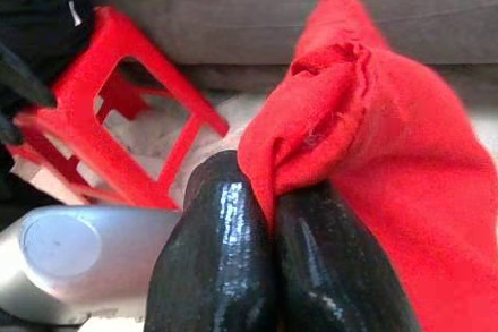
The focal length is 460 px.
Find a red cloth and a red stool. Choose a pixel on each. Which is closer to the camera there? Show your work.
Red cloth: at (361, 117), depth ~ 7.1 cm
Red stool: at (92, 76), depth ~ 86.6 cm
Comparison: 7.1 < 86.6
Closer to the camera: red cloth
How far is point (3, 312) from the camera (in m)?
0.309
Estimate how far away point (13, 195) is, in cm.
85.8
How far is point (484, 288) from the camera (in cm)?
11.8
